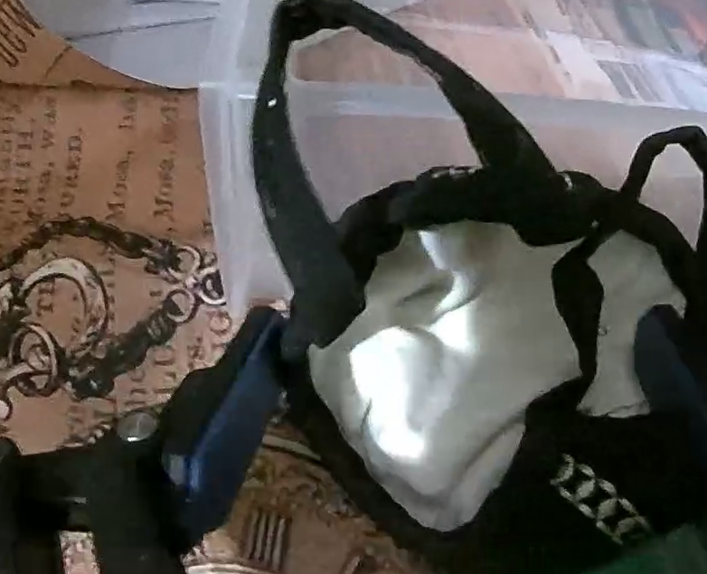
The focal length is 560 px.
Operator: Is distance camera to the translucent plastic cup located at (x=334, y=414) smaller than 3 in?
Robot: not found
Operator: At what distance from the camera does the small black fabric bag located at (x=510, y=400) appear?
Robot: 3.9 in
